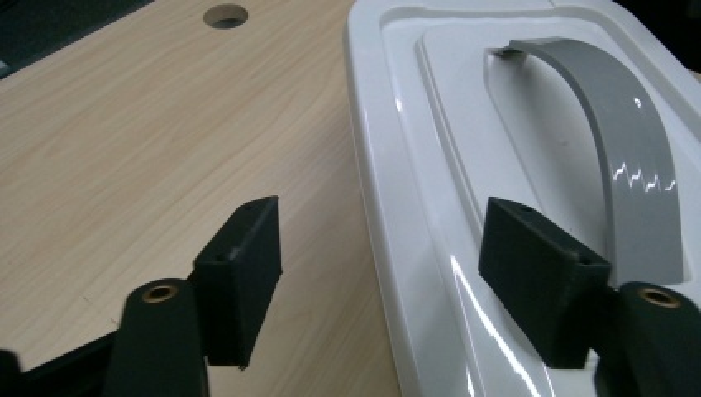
What's the front-to-back distance from the point at 539,277 to the point at 40,243, relative to the camera? Report lengths in centimeters. Number only.
17.6
What's the front-to-back distance from the point at 541,348 to the point at 476,78, relative to the camera? Report lengths in centimeters. Number only.
10.6
What's the front-to-back distance from the point at 483,105 to the point at 90,333, relative to the camera? Report lengths in centimeters. Number only.
4.7
The point at 131,209: less than 60 centimeters from camera?
yes
